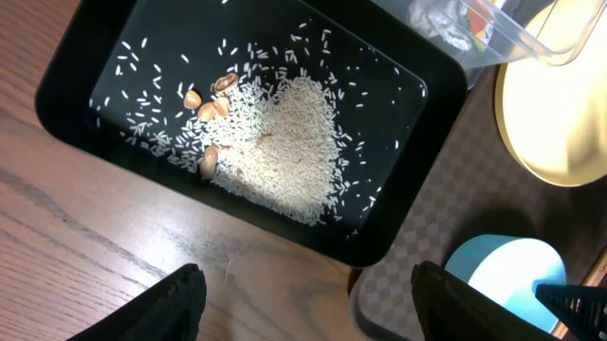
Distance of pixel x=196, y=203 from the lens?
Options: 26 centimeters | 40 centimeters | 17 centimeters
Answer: 26 centimeters
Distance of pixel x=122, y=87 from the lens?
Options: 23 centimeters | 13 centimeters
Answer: 23 centimeters
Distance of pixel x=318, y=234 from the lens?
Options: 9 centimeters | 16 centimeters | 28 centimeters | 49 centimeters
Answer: 28 centimeters
